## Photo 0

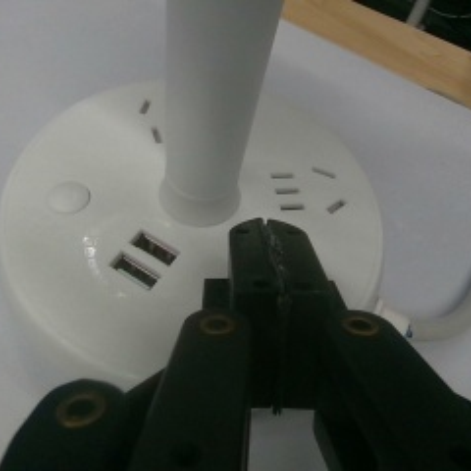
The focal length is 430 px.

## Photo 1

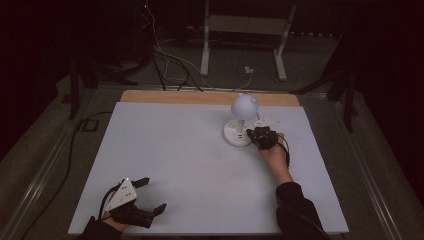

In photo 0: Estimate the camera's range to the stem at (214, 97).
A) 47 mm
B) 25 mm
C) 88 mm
C
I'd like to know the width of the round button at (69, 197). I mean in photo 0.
12 mm
